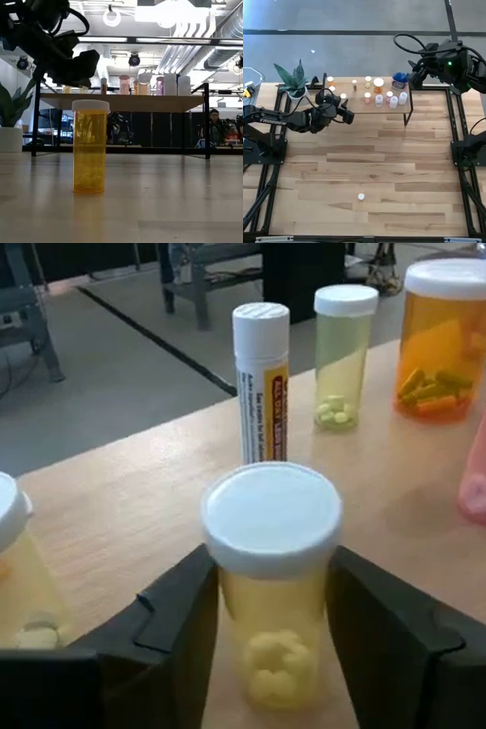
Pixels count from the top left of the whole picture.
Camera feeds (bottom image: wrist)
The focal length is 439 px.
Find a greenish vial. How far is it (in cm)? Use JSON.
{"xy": [346, 353], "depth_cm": 19.8}
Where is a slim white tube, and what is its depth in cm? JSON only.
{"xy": [261, 378], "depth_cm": 14.8}
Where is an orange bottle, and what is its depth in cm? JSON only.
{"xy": [456, 331], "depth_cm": 19.0}
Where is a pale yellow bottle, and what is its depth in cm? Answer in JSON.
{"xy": [269, 579], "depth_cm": 8.2}
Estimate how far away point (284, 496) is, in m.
0.086
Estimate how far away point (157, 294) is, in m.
3.950
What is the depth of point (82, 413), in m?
2.323
